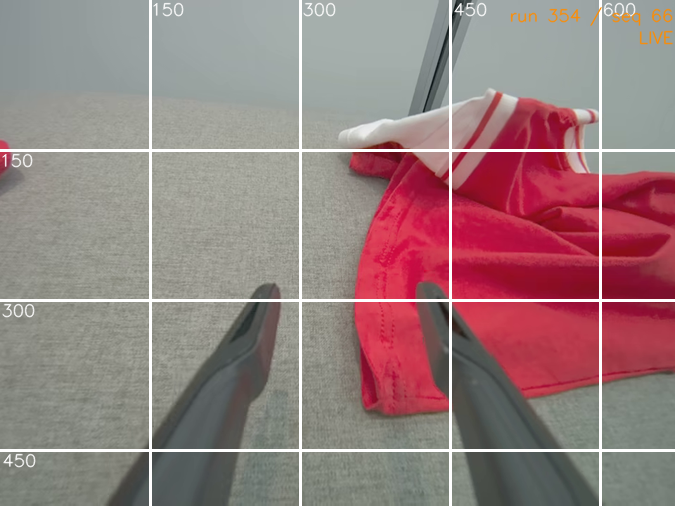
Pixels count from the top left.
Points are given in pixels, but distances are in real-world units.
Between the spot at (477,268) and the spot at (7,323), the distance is 0.21 m.
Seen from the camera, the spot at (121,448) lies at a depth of 0.12 m.
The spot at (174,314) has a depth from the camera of 0.16 m.
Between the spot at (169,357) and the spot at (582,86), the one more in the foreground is the spot at (169,357).
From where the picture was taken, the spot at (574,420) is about 0.15 m away.
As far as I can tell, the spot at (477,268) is 0.18 m from the camera.
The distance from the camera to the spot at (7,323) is 0.15 m.
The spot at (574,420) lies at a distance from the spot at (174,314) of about 0.19 m.
